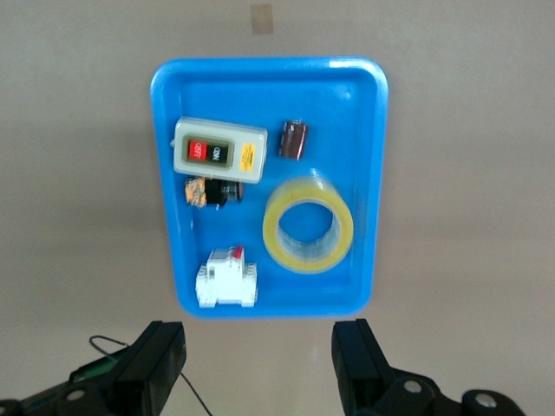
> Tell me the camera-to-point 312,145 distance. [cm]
around 41.6 centimetres
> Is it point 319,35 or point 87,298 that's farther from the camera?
point 87,298
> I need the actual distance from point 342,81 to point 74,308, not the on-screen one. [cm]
around 49.0 centimetres
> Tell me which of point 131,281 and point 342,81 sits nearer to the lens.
point 342,81
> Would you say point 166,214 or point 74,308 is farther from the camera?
point 74,308
